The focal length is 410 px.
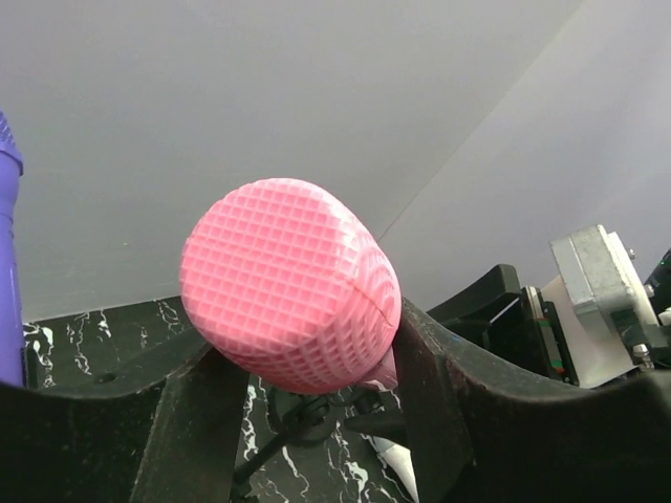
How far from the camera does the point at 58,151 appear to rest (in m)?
0.374

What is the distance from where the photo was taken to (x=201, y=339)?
99mm

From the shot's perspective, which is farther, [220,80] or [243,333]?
[220,80]

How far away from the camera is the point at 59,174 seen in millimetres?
391

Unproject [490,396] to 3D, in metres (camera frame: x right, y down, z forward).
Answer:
(0.024, 0.021, 0.061)

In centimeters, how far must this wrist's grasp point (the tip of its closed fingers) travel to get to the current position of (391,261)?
75.0

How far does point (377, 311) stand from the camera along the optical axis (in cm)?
9.5

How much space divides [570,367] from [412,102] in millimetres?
484

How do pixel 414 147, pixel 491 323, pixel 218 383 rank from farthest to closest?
pixel 414 147 → pixel 491 323 → pixel 218 383

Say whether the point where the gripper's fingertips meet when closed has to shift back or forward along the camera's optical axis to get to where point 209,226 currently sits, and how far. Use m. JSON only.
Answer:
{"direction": "back", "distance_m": 0.059}

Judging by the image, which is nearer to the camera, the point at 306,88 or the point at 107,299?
the point at 306,88

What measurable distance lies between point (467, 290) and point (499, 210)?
51.1 centimetres

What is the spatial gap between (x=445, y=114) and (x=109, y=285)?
0.567 meters

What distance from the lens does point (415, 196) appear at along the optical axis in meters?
0.827

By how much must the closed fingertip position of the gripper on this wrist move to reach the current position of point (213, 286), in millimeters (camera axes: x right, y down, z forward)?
(-22, -12, -64)

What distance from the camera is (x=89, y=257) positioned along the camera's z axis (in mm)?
489

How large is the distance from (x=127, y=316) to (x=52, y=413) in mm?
595

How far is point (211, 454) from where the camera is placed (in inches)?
3.72

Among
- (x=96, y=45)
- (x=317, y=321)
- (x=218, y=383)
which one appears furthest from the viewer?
(x=96, y=45)

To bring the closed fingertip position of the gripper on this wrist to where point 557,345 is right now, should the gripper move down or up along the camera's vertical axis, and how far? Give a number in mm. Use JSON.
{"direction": "down", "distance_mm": 30}

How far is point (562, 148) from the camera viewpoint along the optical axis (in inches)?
24.89

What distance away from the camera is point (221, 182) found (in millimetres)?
518

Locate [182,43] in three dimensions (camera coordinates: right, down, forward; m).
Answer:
(-0.129, -0.188, 0.361)

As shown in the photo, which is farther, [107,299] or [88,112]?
[107,299]

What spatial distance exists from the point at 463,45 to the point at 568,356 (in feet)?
1.623

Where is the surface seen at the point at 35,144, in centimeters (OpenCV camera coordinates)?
(-25.8, -9.8, 35.8)

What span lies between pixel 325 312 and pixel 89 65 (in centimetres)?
36.2
